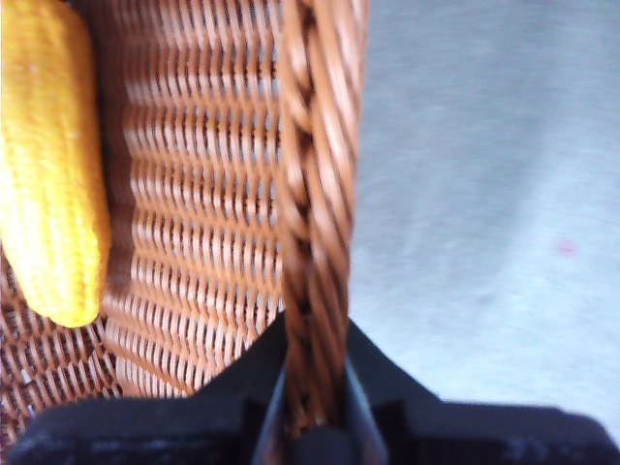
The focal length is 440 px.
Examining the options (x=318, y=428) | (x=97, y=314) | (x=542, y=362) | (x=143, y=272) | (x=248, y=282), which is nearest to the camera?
(x=318, y=428)

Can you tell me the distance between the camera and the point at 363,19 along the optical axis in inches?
3.19

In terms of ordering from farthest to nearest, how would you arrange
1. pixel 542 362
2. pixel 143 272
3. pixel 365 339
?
pixel 542 362 > pixel 143 272 > pixel 365 339

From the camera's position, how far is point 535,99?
0.917 ft

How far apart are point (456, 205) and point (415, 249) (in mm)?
41

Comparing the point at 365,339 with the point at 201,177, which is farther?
the point at 201,177

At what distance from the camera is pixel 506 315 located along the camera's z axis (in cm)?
30.2

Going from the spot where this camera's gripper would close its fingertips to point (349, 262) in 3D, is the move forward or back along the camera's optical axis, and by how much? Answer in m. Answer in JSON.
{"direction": "back", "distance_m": 0.042}

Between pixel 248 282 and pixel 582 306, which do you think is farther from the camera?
pixel 582 306

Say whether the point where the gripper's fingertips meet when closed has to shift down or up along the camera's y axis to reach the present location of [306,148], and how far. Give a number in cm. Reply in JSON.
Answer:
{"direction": "up", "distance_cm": 4.3}

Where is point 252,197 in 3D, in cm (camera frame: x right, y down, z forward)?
(-2.5, -1.3, 16.8)

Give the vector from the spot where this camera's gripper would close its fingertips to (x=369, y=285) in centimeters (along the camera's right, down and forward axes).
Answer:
(3.8, 1.4, 18.3)

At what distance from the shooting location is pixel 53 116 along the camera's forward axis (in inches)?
7.18

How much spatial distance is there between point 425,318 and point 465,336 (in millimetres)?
30

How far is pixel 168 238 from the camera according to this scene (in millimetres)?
194

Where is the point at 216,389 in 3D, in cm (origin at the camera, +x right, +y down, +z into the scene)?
(-1.9, 3.0, 8.2)

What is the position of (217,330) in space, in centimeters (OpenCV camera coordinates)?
(-4.3, 4.3, 18.7)

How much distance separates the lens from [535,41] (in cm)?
27.5

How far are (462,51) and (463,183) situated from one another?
3.32 inches

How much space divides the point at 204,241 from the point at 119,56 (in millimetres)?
89

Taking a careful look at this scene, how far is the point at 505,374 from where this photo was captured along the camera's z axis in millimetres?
307

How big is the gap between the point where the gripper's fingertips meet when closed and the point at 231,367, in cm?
4.7

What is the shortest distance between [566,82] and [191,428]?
0.304 meters

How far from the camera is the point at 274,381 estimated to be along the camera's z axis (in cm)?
8.5

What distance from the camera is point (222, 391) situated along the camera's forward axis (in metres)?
0.081

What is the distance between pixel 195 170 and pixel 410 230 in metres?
0.171
